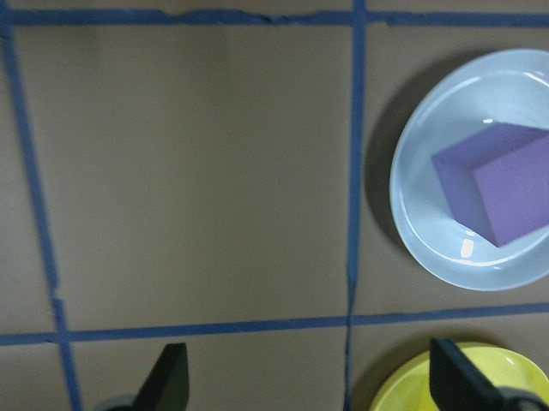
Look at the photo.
[INFO] point (318, 370) observed depth: 36.2 centimetres
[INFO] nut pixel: nut not found
[INFO] spatial distance the yellow plate at (410, 390) to point (449, 365): 27.5 centimetres
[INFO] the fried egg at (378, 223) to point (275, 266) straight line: fried egg not found
